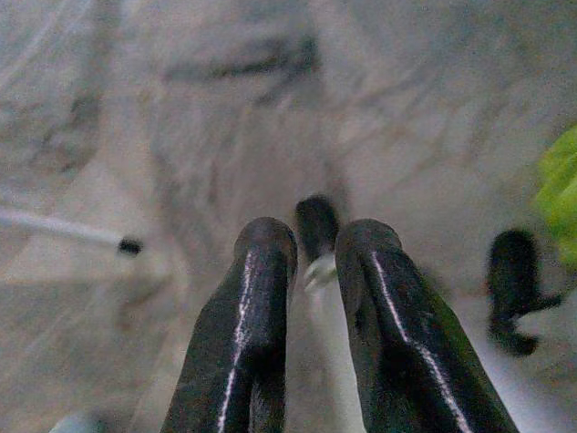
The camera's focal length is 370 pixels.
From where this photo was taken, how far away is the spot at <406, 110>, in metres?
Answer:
0.611 metres.
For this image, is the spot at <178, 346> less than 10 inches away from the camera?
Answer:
No.
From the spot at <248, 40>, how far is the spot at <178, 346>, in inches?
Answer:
21.1 inches.
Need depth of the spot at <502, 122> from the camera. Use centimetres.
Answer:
60.2 centimetres.
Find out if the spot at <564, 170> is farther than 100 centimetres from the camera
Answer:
No.
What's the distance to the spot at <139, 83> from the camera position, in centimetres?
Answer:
63.6 centimetres.
